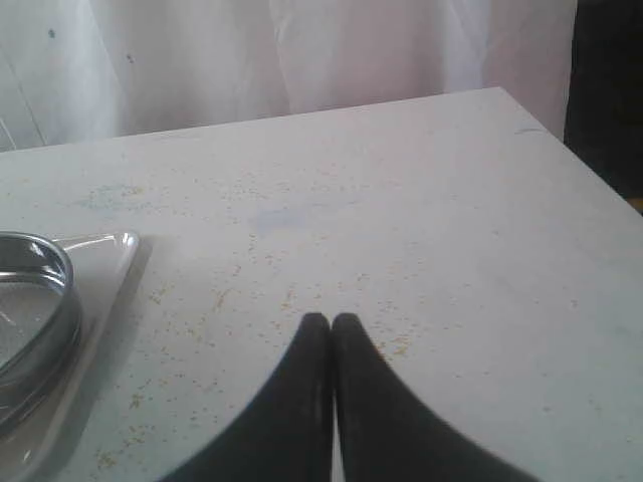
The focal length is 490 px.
> With 0.45 metres more along my pointing direction, would I still be short of the sieve located at 35,300? Reply YES or NO.
NO.
> Do I correct left or right to get aligned with the sieve located at 35,300?
left
